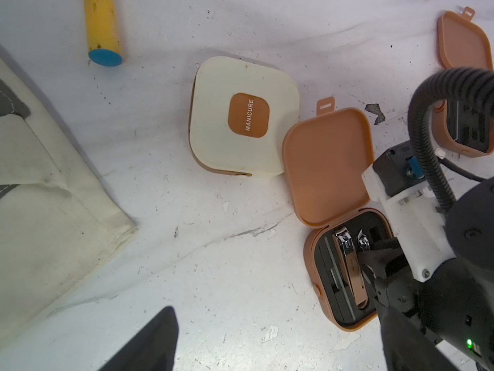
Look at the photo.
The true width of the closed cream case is 10.3 centimeters.
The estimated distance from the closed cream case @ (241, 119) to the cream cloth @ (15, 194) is 19.3 centimeters.
